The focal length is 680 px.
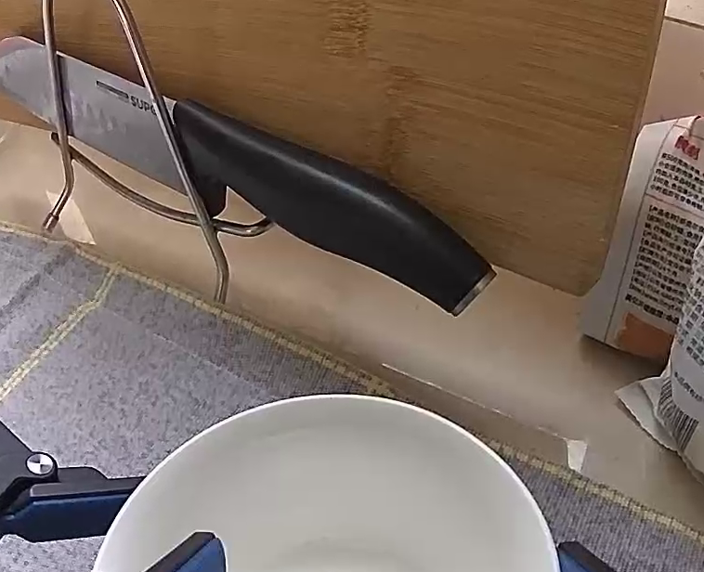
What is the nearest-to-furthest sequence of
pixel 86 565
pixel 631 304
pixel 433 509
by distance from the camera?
pixel 433 509
pixel 86 565
pixel 631 304

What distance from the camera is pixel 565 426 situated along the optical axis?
0.227m

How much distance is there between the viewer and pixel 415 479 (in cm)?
15.4

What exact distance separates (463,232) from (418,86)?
0.049 m

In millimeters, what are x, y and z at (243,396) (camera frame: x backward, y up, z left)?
(-253, -40, 40)

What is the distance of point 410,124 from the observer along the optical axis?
0.707ft

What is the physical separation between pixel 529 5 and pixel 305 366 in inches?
5.93

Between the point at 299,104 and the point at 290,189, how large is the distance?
0.034 m

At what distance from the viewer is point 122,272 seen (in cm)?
31.4

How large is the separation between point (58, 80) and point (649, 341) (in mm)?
275

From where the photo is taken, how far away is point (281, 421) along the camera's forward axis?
161mm

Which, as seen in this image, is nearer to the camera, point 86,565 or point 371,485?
point 371,485

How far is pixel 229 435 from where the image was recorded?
15.8cm

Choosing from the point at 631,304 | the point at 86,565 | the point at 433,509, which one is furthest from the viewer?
the point at 631,304

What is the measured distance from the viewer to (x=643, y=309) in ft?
0.752

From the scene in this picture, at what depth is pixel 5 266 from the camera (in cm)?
33.8

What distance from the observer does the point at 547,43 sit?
181 mm

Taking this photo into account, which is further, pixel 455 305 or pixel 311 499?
pixel 455 305

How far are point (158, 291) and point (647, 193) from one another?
0.672ft

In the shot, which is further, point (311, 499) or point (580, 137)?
point (580, 137)

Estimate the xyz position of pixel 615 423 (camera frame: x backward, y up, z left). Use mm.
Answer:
(-225, -47, -92)

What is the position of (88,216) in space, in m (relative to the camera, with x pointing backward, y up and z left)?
(-0.356, 0.041, 0.142)

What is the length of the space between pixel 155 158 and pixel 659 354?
212 millimetres
